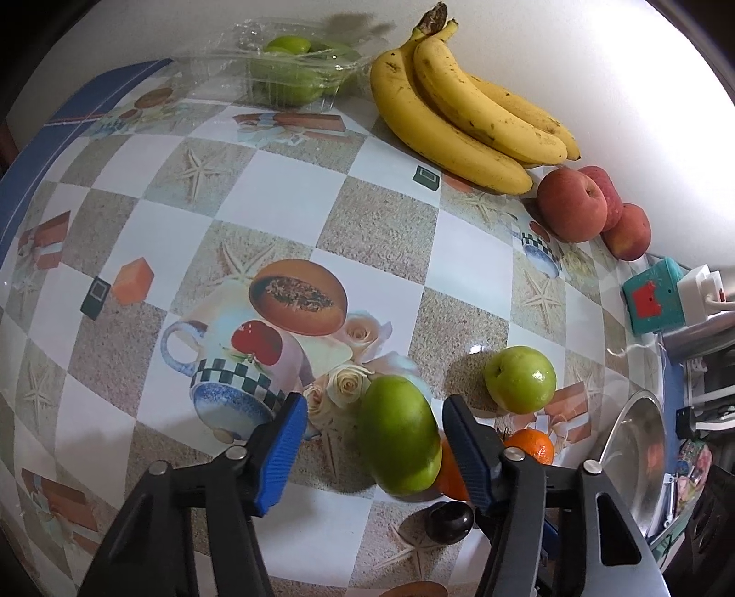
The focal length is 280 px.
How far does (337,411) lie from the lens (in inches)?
5.30

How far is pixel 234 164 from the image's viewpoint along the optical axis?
152 millimetres

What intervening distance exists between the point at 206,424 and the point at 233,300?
65 mm

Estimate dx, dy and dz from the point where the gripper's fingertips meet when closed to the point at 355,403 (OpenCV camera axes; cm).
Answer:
(-0.8, 0.6, 0.8)

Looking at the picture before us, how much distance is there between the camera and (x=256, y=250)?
144 millimetres

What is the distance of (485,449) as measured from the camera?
77 millimetres

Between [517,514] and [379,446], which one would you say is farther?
[379,446]

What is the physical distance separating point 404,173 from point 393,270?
83mm

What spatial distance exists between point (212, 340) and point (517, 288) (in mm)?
197

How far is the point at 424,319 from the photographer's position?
15.9 centimetres

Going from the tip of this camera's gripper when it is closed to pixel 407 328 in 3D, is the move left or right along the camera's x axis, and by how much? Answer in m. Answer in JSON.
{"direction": "right", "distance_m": 0.020}

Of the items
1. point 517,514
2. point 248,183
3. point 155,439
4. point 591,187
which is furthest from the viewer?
point 591,187

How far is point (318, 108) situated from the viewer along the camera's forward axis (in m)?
0.19

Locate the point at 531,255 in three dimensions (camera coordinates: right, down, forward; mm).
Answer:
(129, -55, 199)

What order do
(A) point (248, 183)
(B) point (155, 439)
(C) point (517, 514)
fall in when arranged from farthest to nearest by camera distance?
(A) point (248, 183) → (B) point (155, 439) → (C) point (517, 514)

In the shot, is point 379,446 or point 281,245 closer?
point 379,446

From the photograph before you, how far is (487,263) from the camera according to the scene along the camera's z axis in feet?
0.60

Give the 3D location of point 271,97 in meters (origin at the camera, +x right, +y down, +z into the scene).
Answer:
(-0.088, -0.196, 0.175)

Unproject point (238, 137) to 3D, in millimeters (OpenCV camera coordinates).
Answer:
(-99, -138, 158)

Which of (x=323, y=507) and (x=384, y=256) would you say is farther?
(x=384, y=256)

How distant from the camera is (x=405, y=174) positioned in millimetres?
185

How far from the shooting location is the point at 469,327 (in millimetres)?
165

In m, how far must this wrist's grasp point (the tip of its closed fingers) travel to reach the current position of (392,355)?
0.03

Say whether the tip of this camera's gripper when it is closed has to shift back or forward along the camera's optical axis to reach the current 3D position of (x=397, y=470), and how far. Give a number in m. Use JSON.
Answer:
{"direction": "back", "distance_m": 0.026}

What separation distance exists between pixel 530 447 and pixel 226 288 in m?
0.18

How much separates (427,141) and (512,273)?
0.12 metres

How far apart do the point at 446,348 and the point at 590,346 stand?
15.9 centimetres
